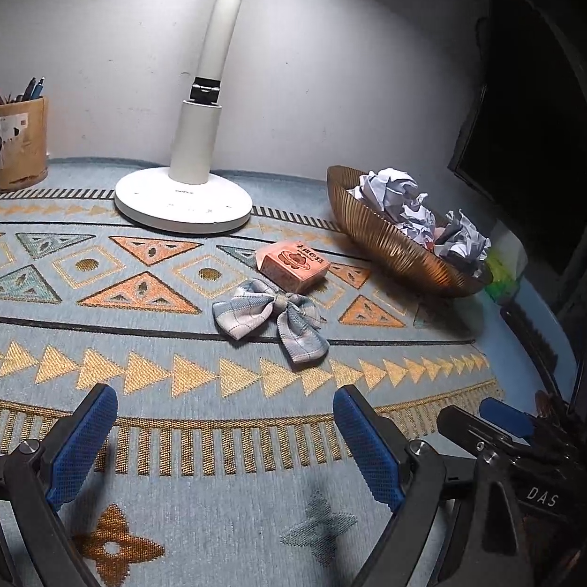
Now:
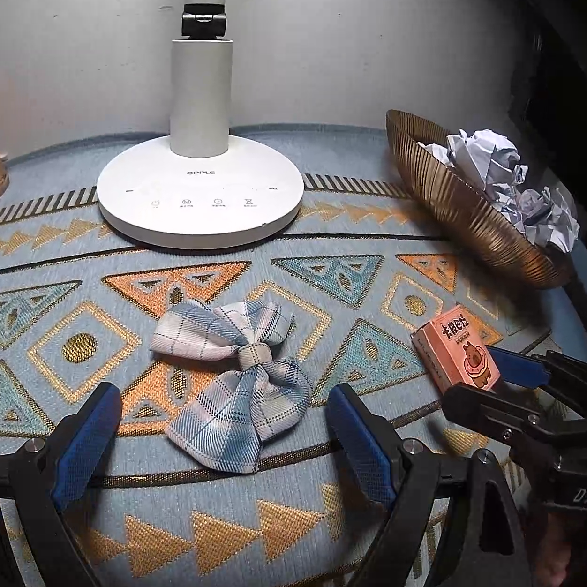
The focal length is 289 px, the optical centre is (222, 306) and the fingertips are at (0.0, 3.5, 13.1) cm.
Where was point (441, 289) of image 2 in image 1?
[346, 284]
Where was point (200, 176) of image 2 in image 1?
[183, 194]
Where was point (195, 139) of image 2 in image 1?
[185, 171]
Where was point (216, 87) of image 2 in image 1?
[206, 137]
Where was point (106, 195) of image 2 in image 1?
[121, 193]
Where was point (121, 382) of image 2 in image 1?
[108, 283]
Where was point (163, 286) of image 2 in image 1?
[145, 246]
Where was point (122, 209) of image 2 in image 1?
[130, 202]
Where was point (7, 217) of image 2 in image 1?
[46, 195]
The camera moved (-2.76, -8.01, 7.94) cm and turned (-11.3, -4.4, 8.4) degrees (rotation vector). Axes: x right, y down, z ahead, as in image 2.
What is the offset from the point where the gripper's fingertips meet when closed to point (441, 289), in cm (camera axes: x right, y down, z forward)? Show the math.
Match in image 1: (346, 284)
Lens distortion: significant, but it mostly cancels in the depth
With the camera's turn undone = (346, 284) rotated by (11.3, 4.4, -8.4) degrees = (370, 202)
Parallax in y = 202 - 289 = -87 px
Pixels from centre = 202 - 306 = -104 px
Depth = (focal length * move down - pixels from centre * move ahead) / parallax = (289 * (-8.01) - (-104) * 7.94) / (-87) = (-2314.89 - (-825.76)) / (-87) = -1489.13 / (-87) = 17.1 cm
Right of the camera: about 16.4 cm
Down from the camera: about -1.3 cm
Offset = (right, down, depth) - fingertips = (16.4, -1.3, 17.1) - (0.0, 3.5, 13.1) = (16.4, -4.8, 4.0) cm
If I closed now, would that point be between the fingertips? no
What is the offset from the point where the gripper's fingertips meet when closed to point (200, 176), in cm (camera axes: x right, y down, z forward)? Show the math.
Match in image 1: (183, 194)
Lens distortion: small
With the camera's turn undone = (183, 194) rotated by (11.3, 4.4, -8.4) degrees = (181, 130)
Parallax in y = 130 - 176 = -46 px
Pixels from centre = 130 - 306 = -176 px
Depth = (focal length * move down - pixels from centre * move ahead) / parallax = (289 * (-8.01) - (-176) * 7.94) / (-46) = (-2314.89 - (-1397.44)) / (-46) = -917.45 / (-46) = 19.9 cm
Right of the camera: about -1.6 cm
Down from the camera: about -9.7 cm
Offset = (right, down, depth) - fingertips = (-1.6, -9.7, 19.9) - (0.0, 3.5, 13.1) = (-1.6, -13.2, 6.8) cm
If I closed now, would that point be between the fingertips? no
